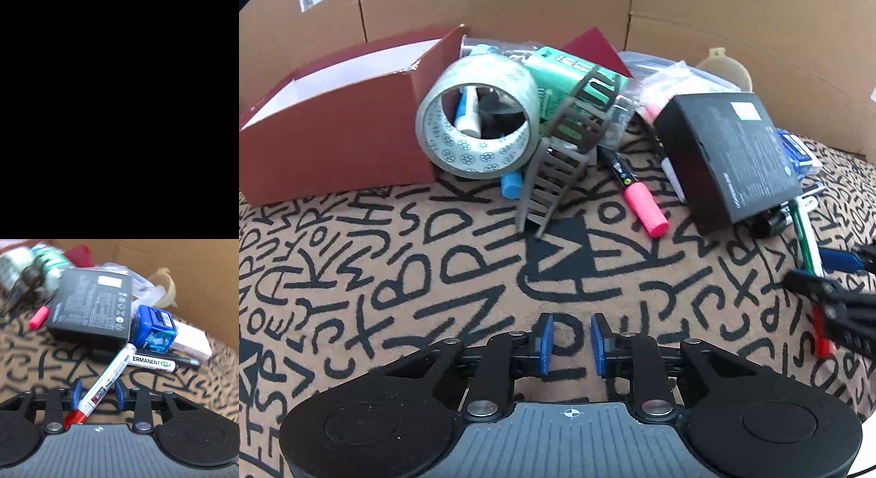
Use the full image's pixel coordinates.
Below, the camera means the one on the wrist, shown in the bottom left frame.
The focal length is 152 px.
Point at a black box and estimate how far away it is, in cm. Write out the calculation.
Position in the image: (93, 305)
Edges: (52, 303), (130, 314)
Apparent size = sqrt((130 - 52)^2 + (314 - 303)^2) = 79 px
Real size ≈ 9.8 cm
Depth = focal length * real size / apparent size = 152 * 9.8 / 79 = 18.9 cm
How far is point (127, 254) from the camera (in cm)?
32.3
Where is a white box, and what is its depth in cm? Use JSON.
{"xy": [192, 340], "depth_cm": 25.0}
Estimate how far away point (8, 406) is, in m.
0.072
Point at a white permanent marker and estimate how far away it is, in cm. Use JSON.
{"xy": [153, 364], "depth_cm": 19.7}
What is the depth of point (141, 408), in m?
0.072
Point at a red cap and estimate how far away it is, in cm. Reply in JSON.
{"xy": [76, 417], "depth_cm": 11.3}
